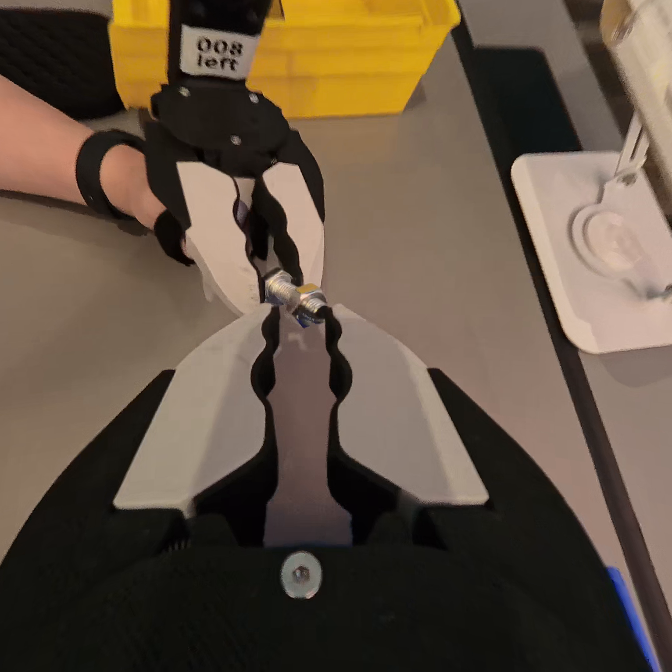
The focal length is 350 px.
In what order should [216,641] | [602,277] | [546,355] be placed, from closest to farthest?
[216,641] < [546,355] < [602,277]

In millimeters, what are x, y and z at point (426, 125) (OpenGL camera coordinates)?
(98, 237, -402)

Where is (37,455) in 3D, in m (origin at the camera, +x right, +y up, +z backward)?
(-0.223, -0.088, -0.246)

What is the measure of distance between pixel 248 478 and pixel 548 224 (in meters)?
0.426

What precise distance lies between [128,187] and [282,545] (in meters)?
0.286

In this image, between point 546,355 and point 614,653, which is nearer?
point 614,653

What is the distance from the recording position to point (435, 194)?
0.379m

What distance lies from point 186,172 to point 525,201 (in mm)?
360

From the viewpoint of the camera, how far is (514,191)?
0.401 metres

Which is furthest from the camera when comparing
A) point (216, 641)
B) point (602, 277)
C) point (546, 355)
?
point (602, 277)

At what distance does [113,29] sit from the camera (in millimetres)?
240

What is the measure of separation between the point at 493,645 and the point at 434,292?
0.320 meters

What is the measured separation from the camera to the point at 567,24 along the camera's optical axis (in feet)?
1.620

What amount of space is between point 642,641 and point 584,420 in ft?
0.572

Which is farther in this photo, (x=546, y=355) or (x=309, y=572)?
(x=546, y=355)

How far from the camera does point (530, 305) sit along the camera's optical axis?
1.198 ft

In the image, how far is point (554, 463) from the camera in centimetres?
32.6

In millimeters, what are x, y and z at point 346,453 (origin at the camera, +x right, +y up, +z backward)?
(2, -24, -74)

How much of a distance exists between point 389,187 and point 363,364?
32.0 centimetres

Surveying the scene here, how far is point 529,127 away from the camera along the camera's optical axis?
0.430 meters

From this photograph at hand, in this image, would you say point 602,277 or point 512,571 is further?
point 602,277

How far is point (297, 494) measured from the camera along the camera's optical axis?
0.277 metres

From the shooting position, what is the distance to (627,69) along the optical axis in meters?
0.267
